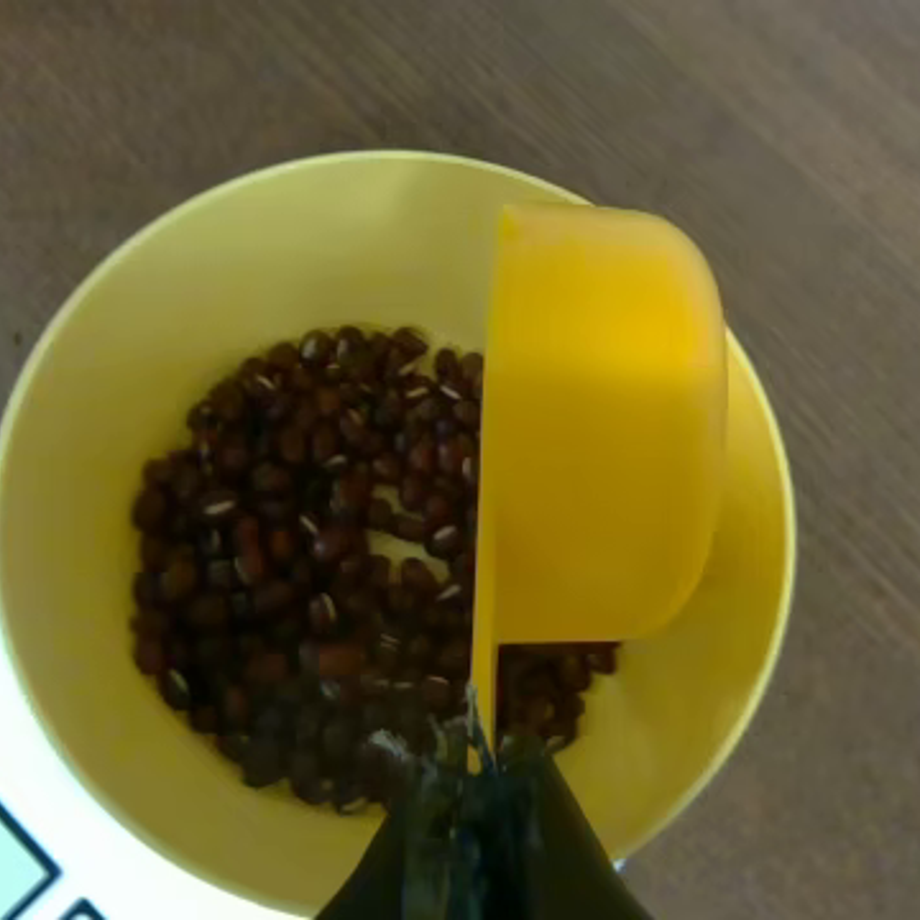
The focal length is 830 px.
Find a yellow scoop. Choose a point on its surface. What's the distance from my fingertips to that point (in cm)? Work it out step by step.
Where the fingertips would meet: at (494, 763), depth: about 9.5 cm
Yellow scoop: at (601, 422), depth: about 10.9 cm
Forward = object depth - fingertip depth = 10.9 - 9.5 = 1.4 cm
Right of the fingertips: about 1.4 cm
Down from the fingertips: about -3.9 cm
Straight-line distance = sqrt(forward^2 + right^2 + down^2) = sqrt(1.4^2 + 1.4^2 + (-3.9)^2) = 4.4 cm
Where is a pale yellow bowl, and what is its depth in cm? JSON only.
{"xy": [336, 241], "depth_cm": 15.0}
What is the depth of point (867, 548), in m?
0.232
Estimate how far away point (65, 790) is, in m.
0.157
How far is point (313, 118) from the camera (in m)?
0.245
